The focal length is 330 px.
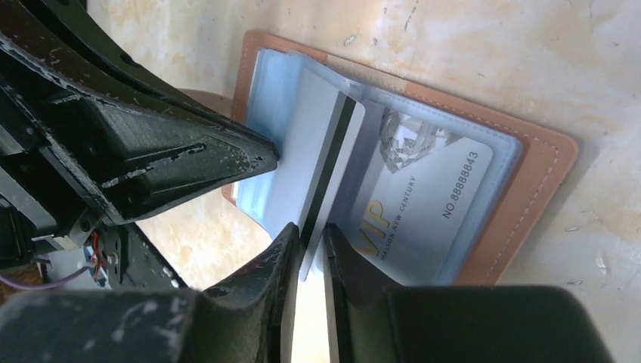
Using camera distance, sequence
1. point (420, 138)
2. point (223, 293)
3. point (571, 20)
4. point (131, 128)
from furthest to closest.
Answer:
point (131, 128) > point (420, 138) > point (571, 20) > point (223, 293)

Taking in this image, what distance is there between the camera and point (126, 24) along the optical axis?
279 mm

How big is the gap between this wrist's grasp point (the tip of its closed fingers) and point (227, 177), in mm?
52

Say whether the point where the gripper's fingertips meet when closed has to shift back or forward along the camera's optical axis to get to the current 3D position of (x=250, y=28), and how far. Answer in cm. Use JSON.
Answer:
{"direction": "forward", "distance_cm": 3.1}

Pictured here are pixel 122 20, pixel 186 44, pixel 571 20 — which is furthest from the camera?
pixel 122 20

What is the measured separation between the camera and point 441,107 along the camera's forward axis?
12.0 centimetres

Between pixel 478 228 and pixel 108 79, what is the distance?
15.2cm

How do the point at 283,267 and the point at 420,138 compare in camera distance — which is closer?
the point at 283,267

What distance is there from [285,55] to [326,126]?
0.163 feet

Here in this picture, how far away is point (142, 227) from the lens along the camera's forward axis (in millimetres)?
327

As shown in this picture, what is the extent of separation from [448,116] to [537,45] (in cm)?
3.3

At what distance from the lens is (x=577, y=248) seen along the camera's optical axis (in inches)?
3.95

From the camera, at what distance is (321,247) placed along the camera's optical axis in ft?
0.510

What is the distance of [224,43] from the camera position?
19.7 cm

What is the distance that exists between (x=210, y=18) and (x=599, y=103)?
201 mm

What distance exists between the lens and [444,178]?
0.381 ft

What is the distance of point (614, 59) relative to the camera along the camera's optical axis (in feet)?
0.290

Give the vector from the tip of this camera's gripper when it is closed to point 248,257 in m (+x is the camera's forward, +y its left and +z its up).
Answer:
(0.067, 0.044, -0.028)

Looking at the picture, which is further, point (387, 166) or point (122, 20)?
point (122, 20)

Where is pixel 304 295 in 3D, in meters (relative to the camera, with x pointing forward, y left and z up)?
(0.186, 0.009, -0.064)

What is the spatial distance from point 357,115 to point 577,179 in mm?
74

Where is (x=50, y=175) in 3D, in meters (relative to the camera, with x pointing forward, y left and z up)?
(0.136, 0.114, 0.003)

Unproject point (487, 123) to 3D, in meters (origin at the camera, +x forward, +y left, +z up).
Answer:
(0.111, -0.057, 0.020)

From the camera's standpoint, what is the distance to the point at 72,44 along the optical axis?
131 millimetres

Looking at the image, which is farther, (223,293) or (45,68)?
(45,68)

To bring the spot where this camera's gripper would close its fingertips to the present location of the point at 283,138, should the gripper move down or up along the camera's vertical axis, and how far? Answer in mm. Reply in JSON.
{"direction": "up", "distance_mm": 43}

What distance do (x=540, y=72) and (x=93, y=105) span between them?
0.537 ft
